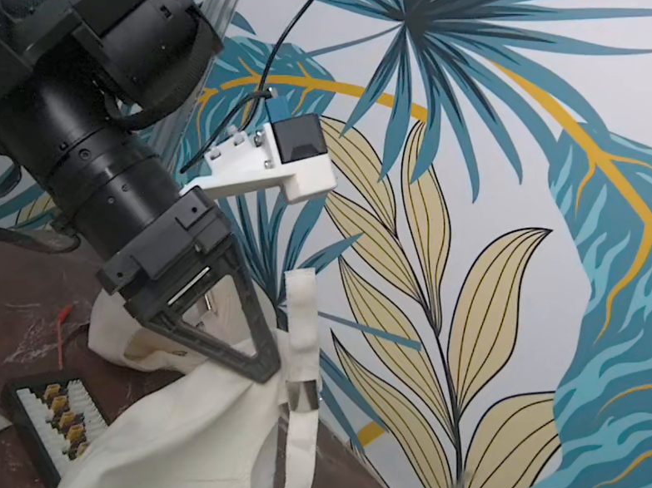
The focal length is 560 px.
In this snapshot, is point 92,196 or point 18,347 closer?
point 92,196

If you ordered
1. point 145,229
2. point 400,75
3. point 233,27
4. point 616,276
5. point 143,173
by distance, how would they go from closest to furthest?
point 145,229 → point 143,173 → point 616,276 → point 400,75 → point 233,27

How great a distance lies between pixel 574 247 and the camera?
23.24 inches

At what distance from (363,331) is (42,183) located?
0.491 m

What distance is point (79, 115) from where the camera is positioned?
0.301m

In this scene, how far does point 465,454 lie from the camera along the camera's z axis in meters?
0.658

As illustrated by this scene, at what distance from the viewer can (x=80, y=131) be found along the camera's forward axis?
30.0 cm

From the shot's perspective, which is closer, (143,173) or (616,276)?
(143,173)

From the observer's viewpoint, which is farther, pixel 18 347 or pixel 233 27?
pixel 233 27

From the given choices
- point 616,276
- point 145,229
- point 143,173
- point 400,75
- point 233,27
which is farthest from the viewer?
point 233,27

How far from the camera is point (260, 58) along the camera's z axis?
2.737 feet

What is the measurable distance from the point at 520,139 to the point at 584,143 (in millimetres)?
69

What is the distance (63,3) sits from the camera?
287mm

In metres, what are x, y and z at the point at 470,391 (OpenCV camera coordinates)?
(0.170, 0.158, 0.655)

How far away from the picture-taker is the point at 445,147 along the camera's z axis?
0.673 metres

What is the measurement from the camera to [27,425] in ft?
1.654

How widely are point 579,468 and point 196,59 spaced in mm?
539

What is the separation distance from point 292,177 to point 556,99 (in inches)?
15.76

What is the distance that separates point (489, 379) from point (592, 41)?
368 millimetres

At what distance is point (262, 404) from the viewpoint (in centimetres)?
31.1

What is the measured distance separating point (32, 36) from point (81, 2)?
0.028 metres

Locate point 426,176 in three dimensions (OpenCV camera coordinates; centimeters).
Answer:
(12.6, -8.0, 68.7)

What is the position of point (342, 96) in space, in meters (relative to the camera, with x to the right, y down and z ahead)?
(0.024, -0.190, 0.755)
